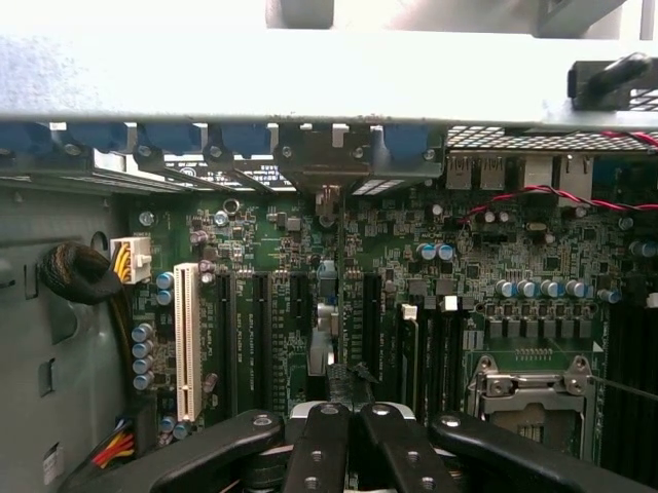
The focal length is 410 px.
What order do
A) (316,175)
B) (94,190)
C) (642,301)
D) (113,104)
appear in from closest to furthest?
1. (113,104)
2. (316,175)
3. (94,190)
4. (642,301)

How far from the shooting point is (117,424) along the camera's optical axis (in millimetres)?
209

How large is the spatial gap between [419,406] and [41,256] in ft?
0.666

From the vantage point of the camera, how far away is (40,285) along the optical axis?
0.544ft

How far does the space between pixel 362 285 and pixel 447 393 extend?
8.0 centimetres

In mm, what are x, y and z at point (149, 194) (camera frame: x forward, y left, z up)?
(222, 98, 31)

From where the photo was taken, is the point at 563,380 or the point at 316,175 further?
the point at 563,380

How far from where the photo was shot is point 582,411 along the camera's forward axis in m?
0.234

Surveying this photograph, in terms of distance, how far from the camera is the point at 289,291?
22.8cm

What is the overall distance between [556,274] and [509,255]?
0.099 feet

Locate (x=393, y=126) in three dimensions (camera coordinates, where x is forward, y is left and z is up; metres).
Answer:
(0.104, -0.017, 0.032)

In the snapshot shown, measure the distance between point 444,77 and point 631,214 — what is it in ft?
0.708

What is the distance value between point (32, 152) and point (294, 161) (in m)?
0.072

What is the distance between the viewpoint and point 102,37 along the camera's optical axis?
7.3cm

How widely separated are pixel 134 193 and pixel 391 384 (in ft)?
0.587

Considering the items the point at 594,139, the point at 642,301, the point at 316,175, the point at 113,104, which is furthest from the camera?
the point at 642,301

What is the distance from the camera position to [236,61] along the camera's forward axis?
0.242 feet

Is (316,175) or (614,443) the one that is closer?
(316,175)

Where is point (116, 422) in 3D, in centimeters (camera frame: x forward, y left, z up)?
(21.0, 11.1, -9.0)

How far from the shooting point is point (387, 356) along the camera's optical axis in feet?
0.761

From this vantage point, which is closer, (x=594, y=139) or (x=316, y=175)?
(x=316, y=175)

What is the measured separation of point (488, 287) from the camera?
0.230 meters

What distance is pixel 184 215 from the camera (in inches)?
8.84
